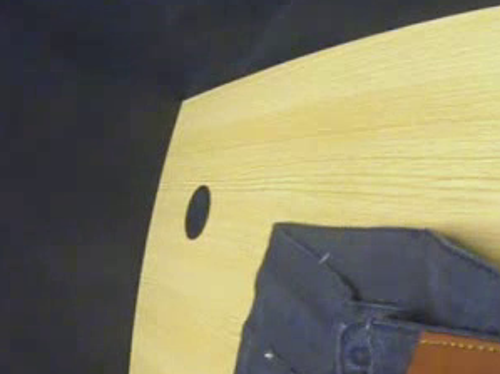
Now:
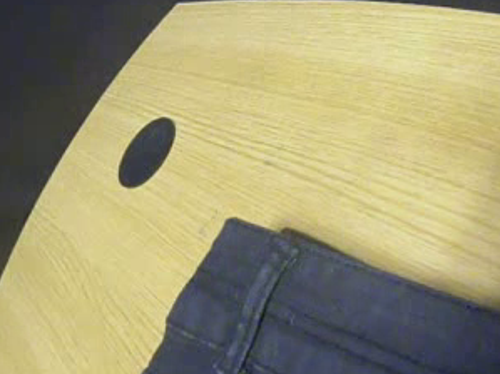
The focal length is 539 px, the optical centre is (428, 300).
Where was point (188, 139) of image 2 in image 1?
[222, 193]
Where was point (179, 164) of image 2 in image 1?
[222, 211]
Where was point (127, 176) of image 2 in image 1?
[191, 232]
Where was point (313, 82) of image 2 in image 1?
[279, 129]
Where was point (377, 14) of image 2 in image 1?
[302, 68]
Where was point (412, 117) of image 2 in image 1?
[334, 130]
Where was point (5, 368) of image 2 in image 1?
out of view
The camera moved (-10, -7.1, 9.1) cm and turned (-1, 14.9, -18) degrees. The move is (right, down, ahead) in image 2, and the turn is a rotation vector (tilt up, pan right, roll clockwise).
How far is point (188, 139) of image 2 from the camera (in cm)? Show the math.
Match in image 1: (222, 193)
Lens distortion: too large to triangulate
Depth by eye ≈ 30.9 cm
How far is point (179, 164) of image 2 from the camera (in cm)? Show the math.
Match in image 1: (222, 211)
Lens distortion: too large to triangulate
Depth by eye ≈ 30.2 cm
